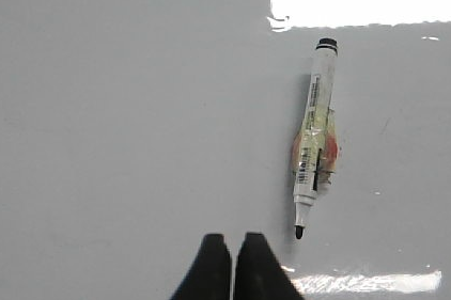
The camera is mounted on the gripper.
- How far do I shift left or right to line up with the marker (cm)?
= right by 6
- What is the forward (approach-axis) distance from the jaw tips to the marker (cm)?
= 21
